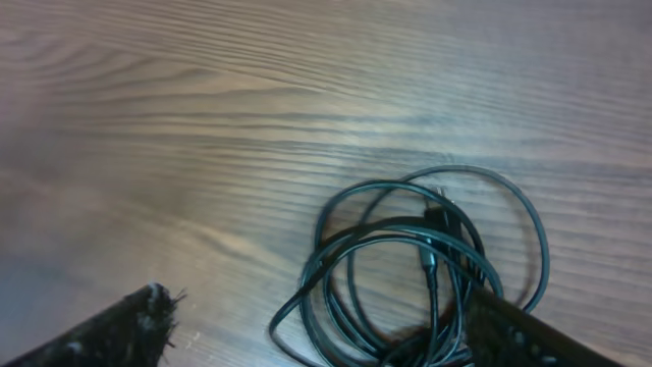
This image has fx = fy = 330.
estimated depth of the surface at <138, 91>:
270 millimetres.
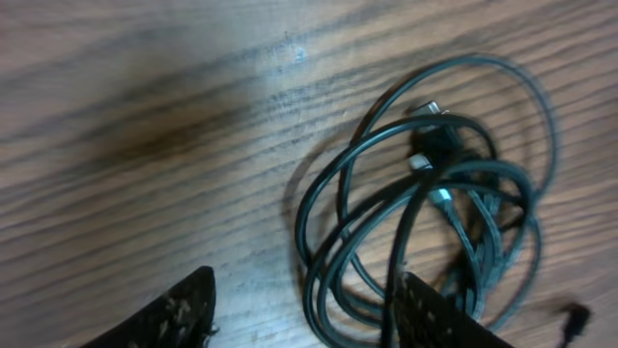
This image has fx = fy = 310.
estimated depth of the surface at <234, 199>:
144 millimetres.
